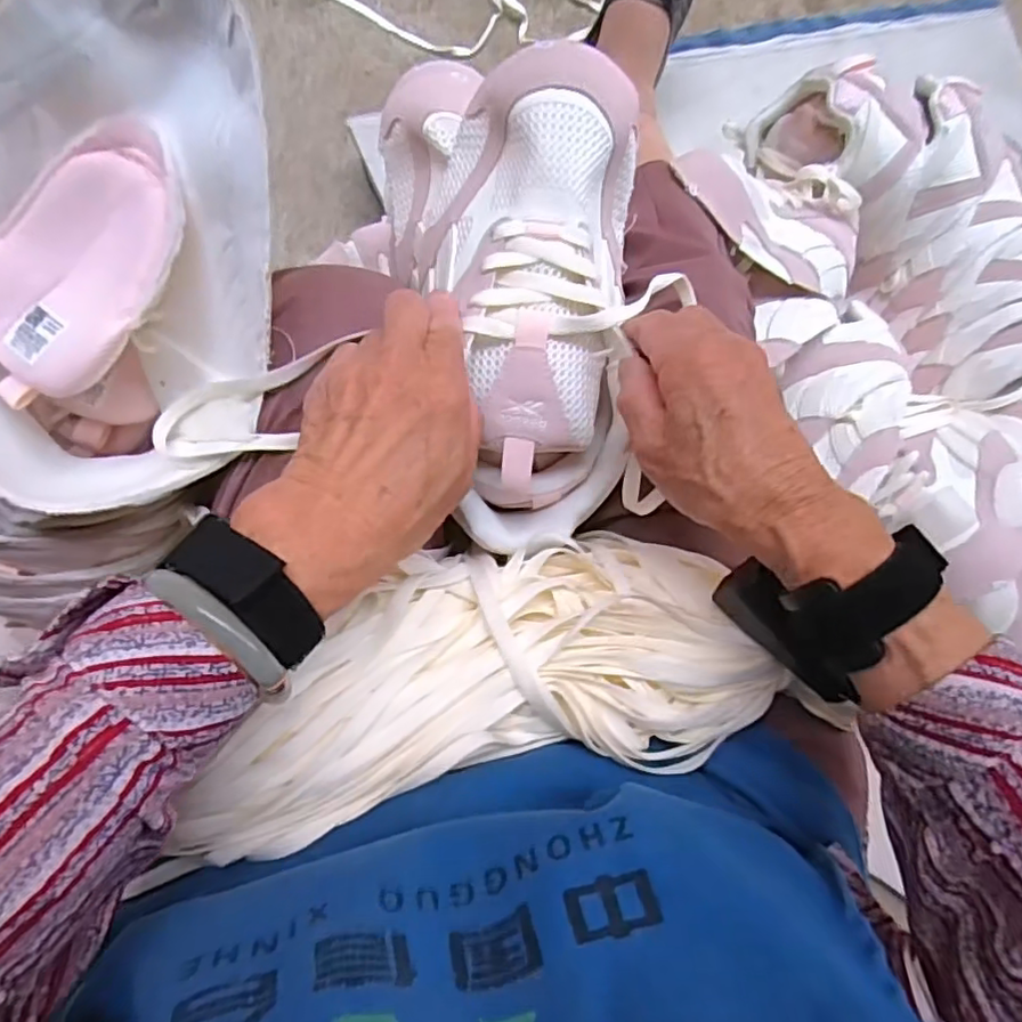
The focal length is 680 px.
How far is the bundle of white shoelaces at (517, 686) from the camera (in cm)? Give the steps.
Edges: (177, 806), (793, 677)
True size ≈ 30.0 cm
Size in the image = √((793 - 177)² + (806 - 677)²) = 629 px
Distance = focal length · true size / size in the image = 680 · 30.0 / 629 = 32.4 cm
